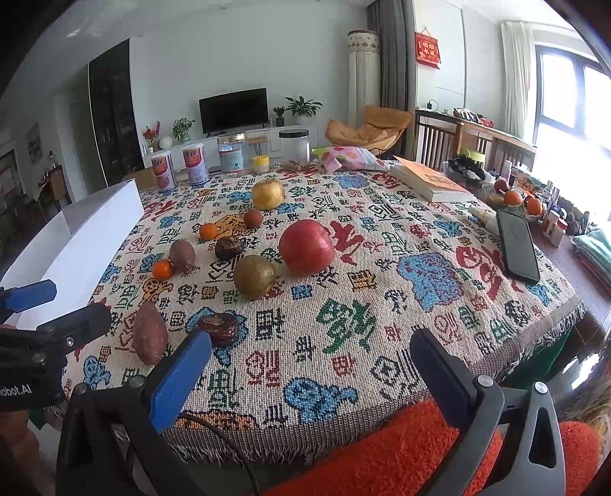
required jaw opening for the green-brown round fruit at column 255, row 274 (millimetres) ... 47
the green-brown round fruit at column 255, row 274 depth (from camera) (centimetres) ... 24.2
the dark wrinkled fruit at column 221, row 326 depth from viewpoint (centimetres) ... 20.8
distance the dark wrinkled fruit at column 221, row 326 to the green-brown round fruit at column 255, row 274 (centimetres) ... 6.5
